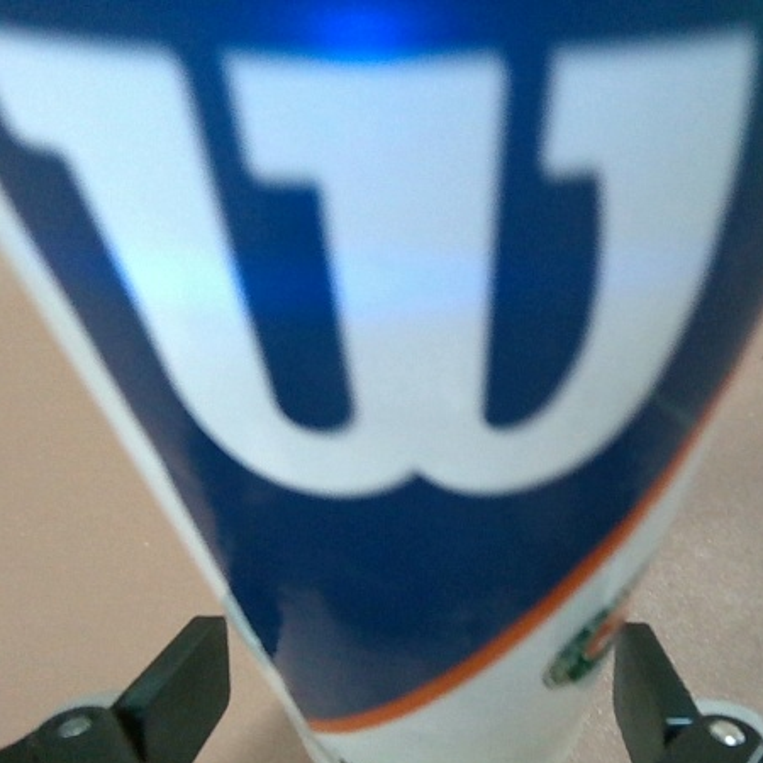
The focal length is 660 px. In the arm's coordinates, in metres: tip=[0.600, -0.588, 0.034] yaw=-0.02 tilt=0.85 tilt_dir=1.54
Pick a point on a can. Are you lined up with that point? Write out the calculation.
Can: pixel (460, 339)
Where the gripper would land if lowered vertically: (429, 713)
Error right in the image ~ 0.009 m
Error up in the image ~ -0.018 m (as if seen from straight overhead; perspective puts the point's pixel above the landing spot)
Image right, in the arm's axes = (cos(yaw), sin(yaw)) = (cos(-0.02), sin(-0.02)) = (1.000, -0.020)
Image up, in the arm's axes = (-sin(yaw), cos(yaw)) = (0.020, 1.000)
Move = error right * image right + error up * image up = 0.009 * (1.000, -0.020) + (-0.018) * (0.020, 1.000) = (0.009, -0.018) m
Target = tip + move = (0.600, -0.588) + (0.009, -0.018) = (0.609, -0.606) m
Distance to move = sqrt(0.009**2 + (-0.018)**2) = 0.02012 m
Lined up (within 0.02 m)? 0.02012 >= 0.02, so no
